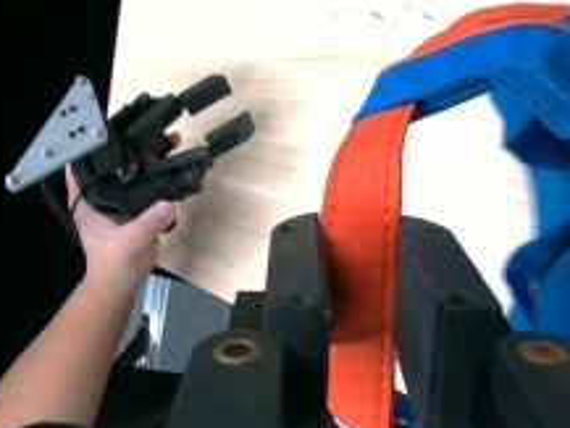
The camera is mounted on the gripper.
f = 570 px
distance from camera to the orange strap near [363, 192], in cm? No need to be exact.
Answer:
I'd say 11 cm.
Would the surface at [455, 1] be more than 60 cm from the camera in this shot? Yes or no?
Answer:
no
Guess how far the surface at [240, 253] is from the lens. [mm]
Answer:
516 mm from the camera.
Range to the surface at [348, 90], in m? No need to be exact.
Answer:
Approximately 0.43 m.
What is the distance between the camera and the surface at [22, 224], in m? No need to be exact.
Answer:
Roughly 1.08 m.
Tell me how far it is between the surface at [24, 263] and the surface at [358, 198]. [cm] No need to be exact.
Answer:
roughly 112 cm
